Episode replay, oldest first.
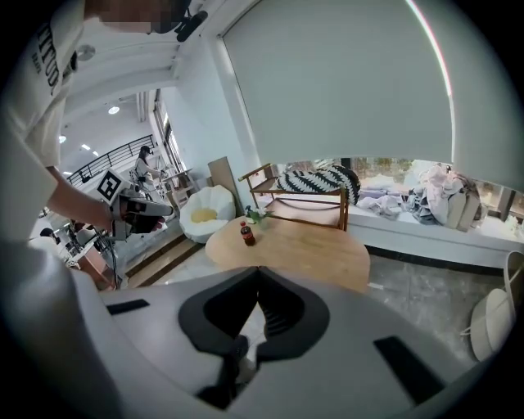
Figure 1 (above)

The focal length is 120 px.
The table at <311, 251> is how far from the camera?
56.6 cm, roughly.
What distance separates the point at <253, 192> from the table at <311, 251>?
approx 60.9 cm
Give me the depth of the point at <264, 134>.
I'd estimate 119.1 cm.
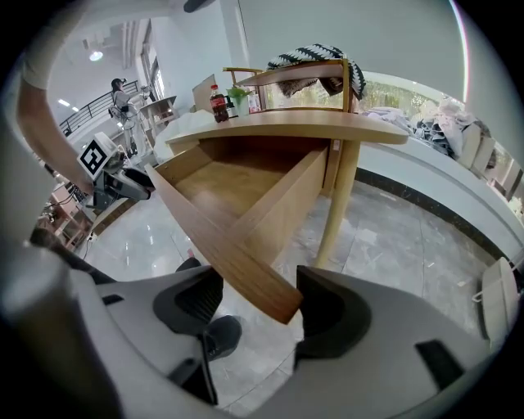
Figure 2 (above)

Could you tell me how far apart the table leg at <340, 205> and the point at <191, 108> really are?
Roughly 240.3 cm.
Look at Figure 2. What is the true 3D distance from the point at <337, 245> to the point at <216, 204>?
They're about 51.5 cm apart.
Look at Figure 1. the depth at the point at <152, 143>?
It's about 465.3 cm away.
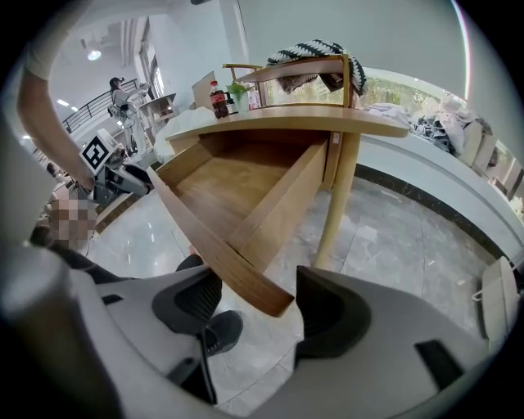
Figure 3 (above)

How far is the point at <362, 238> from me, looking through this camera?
Its depth is about 45.1 cm.
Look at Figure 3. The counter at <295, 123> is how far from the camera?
About 13.3 cm from the camera.
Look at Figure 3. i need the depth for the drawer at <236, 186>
Maybe 18.8 cm.
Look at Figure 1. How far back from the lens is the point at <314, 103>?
It's about 74.9 cm away.
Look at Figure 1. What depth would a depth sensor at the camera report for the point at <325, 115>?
Roughly 74.4 cm.
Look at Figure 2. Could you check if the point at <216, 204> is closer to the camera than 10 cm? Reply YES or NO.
NO
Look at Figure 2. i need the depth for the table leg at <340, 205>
It's about 23.3 cm away.
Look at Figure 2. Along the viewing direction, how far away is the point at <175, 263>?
50.0 cm or so.
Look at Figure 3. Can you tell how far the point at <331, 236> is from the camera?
It's 30.3 cm away.
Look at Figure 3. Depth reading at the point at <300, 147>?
Its depth is about 28.0 cm.
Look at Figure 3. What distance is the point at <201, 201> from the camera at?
Its depth is about 18.5 cm.
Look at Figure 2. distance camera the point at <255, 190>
Depth: 17.8 cm.
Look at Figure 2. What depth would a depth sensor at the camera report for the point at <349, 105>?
It's about 39.1 cm away.
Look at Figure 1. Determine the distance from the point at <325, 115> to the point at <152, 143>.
Approximately 752.3 cm.
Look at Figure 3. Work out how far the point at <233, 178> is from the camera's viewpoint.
That's 20.4 cm.
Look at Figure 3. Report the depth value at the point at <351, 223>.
The point at <351, 223> sits about 51.1 cm away.
